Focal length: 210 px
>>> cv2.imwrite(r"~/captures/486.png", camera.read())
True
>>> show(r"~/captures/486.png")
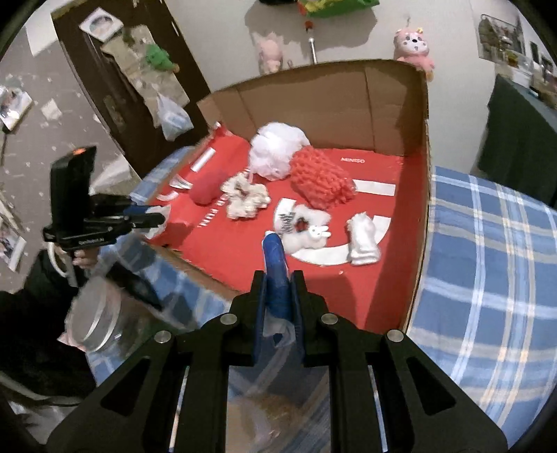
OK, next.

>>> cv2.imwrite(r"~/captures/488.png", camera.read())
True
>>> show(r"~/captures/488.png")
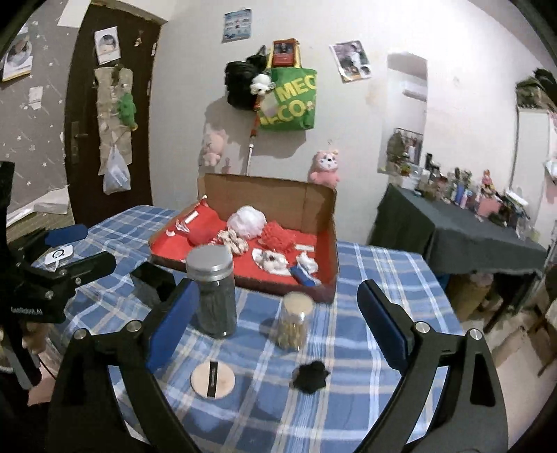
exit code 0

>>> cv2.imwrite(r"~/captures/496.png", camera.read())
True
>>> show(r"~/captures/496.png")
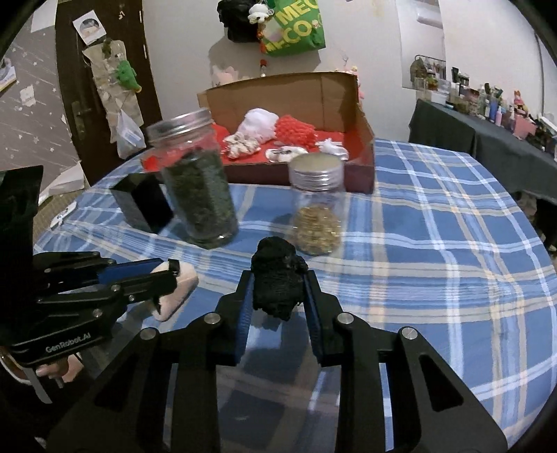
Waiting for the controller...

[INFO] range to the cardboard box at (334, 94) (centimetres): 38.7
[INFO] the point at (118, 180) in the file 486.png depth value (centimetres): 99.0
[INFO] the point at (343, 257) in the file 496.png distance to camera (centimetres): 17.6
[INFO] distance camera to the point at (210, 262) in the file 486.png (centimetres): 25.0
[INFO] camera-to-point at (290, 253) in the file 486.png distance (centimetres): 22.2
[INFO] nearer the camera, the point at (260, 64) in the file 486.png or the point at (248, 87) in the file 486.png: point at (248, 87) in the file 486.png
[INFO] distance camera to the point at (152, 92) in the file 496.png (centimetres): 126.8
